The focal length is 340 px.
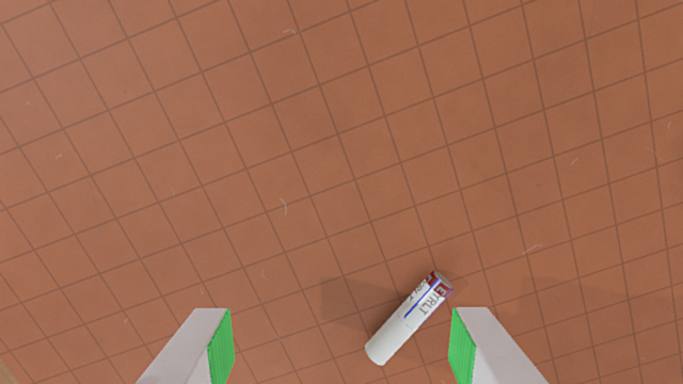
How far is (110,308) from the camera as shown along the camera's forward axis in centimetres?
14.1

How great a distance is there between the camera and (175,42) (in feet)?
0.377

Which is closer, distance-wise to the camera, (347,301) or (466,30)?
(466,30)

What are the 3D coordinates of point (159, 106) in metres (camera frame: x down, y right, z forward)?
(-0.030, -0.064, 0.120)

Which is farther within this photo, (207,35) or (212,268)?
(212,268)

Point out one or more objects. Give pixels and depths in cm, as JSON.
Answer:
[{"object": "battery", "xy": [408, 317], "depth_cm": 13.4}]

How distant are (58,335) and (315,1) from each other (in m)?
0.169

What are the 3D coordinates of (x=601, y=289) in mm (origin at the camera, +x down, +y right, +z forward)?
(41, 109, 144)

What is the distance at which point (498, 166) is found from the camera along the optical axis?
0.422 feet

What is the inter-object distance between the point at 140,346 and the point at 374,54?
152 millimetres

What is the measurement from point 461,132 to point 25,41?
0.153m

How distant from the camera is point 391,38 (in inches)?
4.57

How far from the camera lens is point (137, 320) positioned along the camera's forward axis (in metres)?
0.143

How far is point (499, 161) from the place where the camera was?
128mm

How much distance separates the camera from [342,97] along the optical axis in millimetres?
121

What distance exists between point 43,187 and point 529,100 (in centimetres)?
18.1

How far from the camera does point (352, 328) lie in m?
0.146
